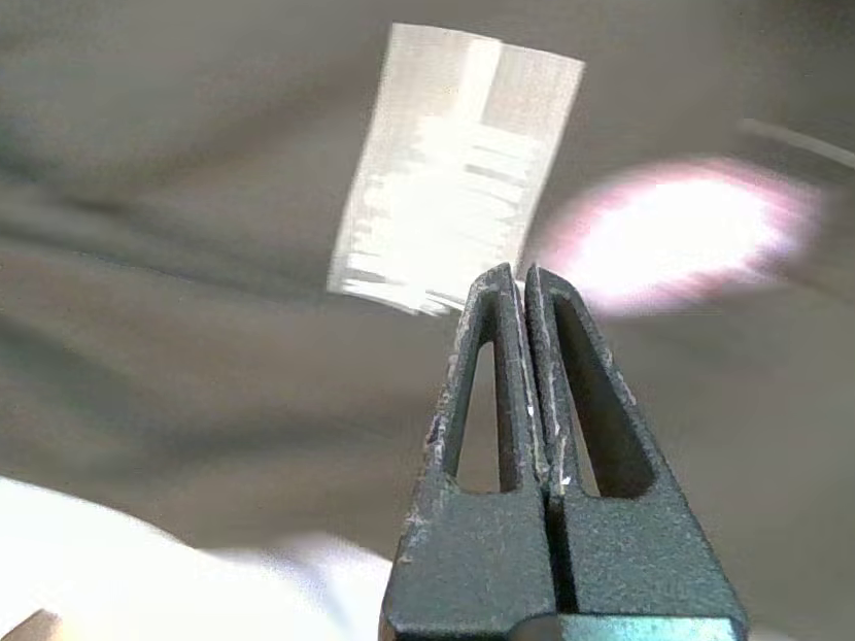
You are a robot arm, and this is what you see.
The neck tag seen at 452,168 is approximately 5.8 cm in width.
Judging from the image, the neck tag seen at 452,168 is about 8.6 cm long.
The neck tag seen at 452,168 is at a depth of 20.6 cm.
